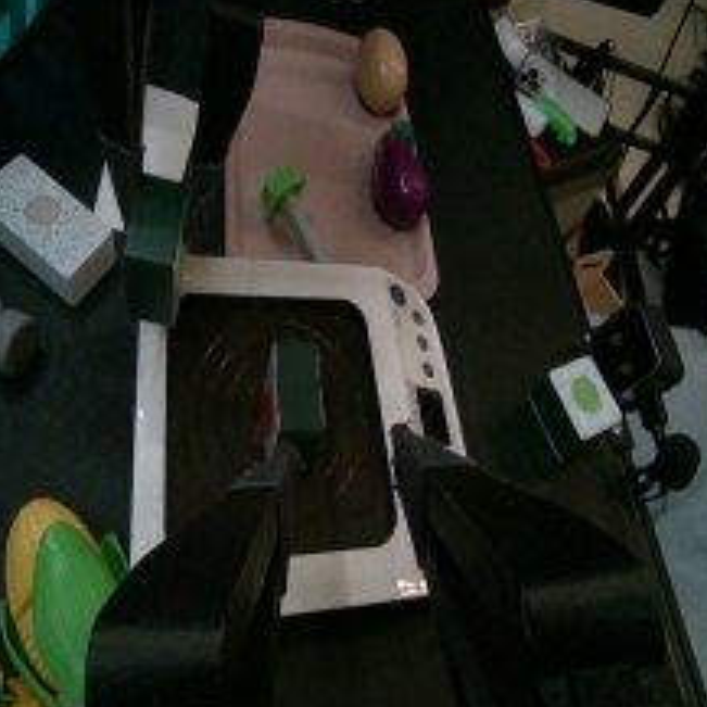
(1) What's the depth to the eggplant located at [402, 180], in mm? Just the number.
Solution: 354
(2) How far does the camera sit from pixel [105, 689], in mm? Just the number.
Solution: 60
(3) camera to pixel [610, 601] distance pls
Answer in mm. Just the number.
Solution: 60
